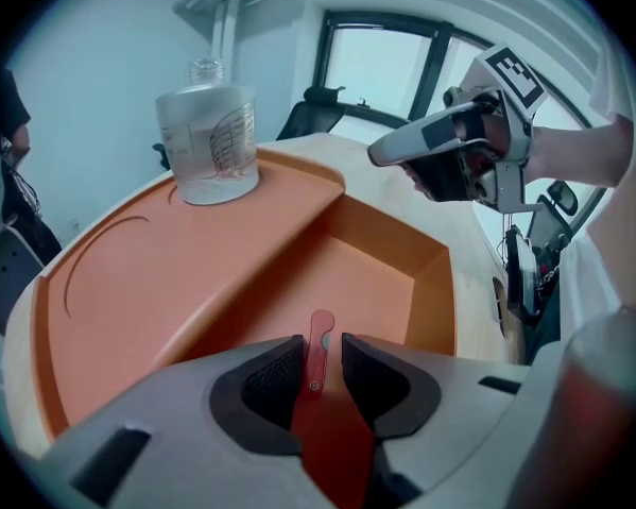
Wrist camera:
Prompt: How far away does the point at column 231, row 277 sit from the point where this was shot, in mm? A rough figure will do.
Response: around 68 millimetres

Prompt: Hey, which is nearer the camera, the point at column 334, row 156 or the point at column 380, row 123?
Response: the point at column 334, row 156

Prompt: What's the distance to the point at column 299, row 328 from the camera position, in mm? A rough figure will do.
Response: around 116 millimetres

